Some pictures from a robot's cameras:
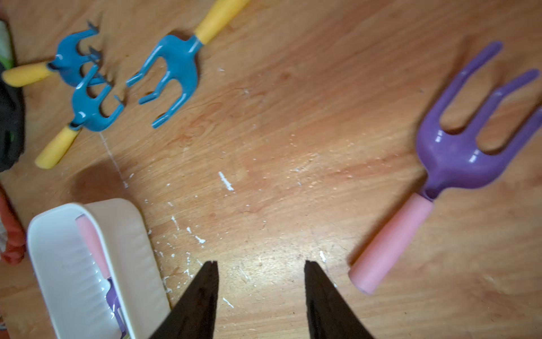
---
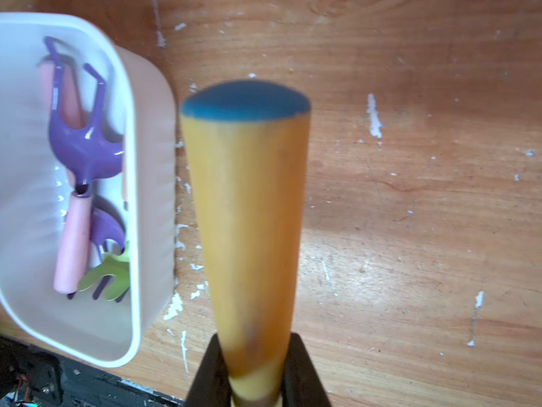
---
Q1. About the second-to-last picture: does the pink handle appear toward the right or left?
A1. right

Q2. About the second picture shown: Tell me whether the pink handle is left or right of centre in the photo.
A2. left

